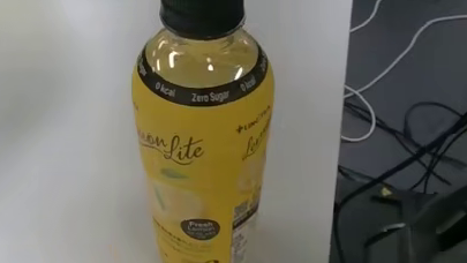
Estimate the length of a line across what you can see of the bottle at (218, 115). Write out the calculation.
Physical span ~ 5.8 cm
Endpoints: (135, 115), (271, 115)
Span in pixels = 271 - 135 = 136 px
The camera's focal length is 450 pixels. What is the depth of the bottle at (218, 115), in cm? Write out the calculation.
Depth = focal length * physical span / span in pixels = 450 * 5.8 / 136 = 19.2 cm
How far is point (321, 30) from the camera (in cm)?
49.6
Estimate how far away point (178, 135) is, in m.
0.184
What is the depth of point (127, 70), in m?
0.439
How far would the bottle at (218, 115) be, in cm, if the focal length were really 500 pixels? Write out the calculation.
Depth = focal length * physical span / span in pixels = 500 * 5.8 / 136 = 21.3 cm
